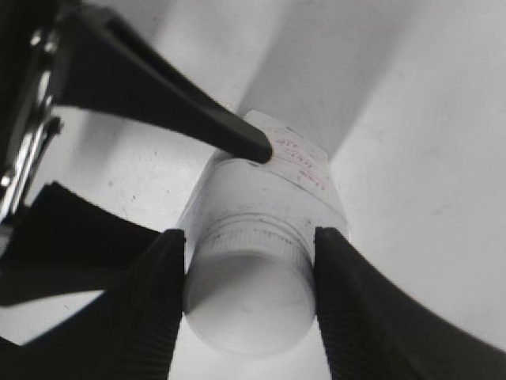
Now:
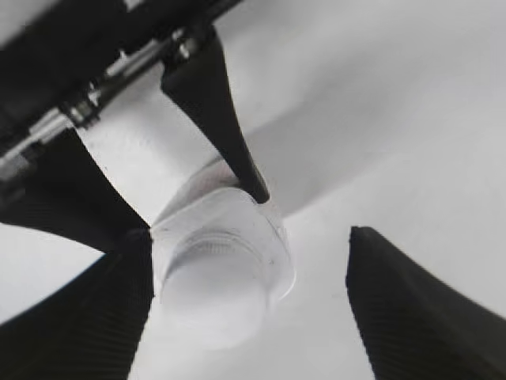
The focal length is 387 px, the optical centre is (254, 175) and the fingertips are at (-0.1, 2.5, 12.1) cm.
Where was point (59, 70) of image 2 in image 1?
out of view
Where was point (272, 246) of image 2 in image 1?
[298, 204]
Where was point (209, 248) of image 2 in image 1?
[220, 243]
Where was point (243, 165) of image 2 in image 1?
[219, 134]
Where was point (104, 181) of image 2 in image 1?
[108, 217]
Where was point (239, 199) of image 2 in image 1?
[238, 170]
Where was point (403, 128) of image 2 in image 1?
out of view
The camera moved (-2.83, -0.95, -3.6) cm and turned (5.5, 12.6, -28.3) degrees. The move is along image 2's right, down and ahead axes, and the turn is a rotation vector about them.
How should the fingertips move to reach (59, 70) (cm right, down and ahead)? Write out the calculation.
Same point in image 1: out of view, so can't triangulate
Depth: about 10.8 cm
Right of the camera = (x - centre x) * depth / focal length = (59 - 254) * 10.8 / 387 = -5.4 cm
Down from the camera = (y - centre y) * depth / focal length = (70 - 175) * 10.8 / 387 = -2.9 cm
Offset = (right, down, depth) - fingertips = (-5.4, -2.9, 10.8) - (-0.1, 2.5, 12.1) = (-5.3, -5.4, -1.3) cm
Would the fingertips close on that exact spot? no
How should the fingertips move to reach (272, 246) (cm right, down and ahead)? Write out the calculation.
Same point in image 1: (298, 204)
Lens distortion: small
Without the rotation = (298, 204) rotated by (-5.5, -12.6, 28.3) degrees = (187, 237)
Parallax in x = 187 - 272 = -85 px
Pixels from centre = 187 - 254 = -67 px
Depth = (focal length * move right - pixels from centre * move ahead) / parallax = (387 * (-2.83) - (-67) * (-3.6)) / (-85) = (-1095.21 - 241.2) / (-85) = -1336.41 / (-85) = 15.7 cm
Right of the camera = (x - centre x) * depth / focal length = (272 - 254) * 15.7 / 387 = 0.7 cm
Down from the camera = (y - centre y) * depth / focal length = (246 - 175) * 15.7 / 387 = 2.9 cm
Offset = (right, down, depth) - fingertips = (0.7, 2.9, 15.7) - (-0.1, 2.5, 12.1) = (0.8, 0.4, 3.6) cm
Would the fingertips close on that exact spot? no
